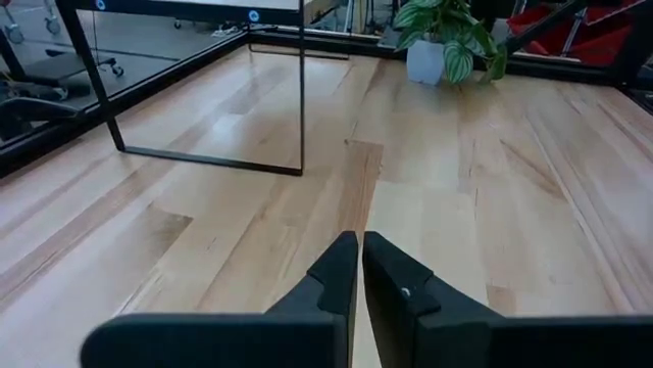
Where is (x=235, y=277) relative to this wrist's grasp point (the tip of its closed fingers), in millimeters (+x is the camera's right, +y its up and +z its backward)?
(-76, -44, -122)

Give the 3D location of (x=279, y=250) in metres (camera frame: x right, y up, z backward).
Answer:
(-0.038, -0.048, -0.252)

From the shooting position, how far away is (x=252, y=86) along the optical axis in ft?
1.684

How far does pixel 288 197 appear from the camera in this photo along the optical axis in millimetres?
302

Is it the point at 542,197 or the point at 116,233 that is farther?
the point at 542,197

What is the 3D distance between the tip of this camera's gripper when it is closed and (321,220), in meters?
0.171

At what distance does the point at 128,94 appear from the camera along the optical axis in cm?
44.0

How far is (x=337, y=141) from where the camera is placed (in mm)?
385

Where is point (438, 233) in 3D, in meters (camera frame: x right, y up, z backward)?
(0.089, -0.038, -0.271)

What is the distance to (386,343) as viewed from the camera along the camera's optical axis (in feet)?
0.250

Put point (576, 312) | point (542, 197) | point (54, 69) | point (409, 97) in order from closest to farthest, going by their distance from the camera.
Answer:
1. point (576, 312)
2. point (542, 197)
3. point (409, 97)
4. point (54, 69)

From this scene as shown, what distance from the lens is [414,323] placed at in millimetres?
58

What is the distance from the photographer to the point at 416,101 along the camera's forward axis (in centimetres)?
48.9

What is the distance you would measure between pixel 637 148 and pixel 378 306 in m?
0.480

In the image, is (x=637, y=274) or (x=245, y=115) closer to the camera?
(x=637, y=274)

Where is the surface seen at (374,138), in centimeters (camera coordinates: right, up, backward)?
(5.4, 5.8, -39.3)

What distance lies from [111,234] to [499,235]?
0.314m

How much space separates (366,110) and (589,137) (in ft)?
0.926

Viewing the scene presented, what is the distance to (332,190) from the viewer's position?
1.023 feet

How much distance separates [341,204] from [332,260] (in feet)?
0.703

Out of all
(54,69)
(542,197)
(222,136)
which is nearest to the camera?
(542,197)

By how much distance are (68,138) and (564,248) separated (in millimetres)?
503

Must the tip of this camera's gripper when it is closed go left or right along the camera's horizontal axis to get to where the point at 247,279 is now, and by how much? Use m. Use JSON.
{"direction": "left", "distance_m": 0.067}

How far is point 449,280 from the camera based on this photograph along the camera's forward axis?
0.771ft

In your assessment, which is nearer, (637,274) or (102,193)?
(637,274)

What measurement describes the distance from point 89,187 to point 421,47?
0.499 metres

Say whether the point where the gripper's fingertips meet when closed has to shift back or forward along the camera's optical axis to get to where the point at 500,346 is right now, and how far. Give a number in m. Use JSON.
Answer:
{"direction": "back", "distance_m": 0.074}
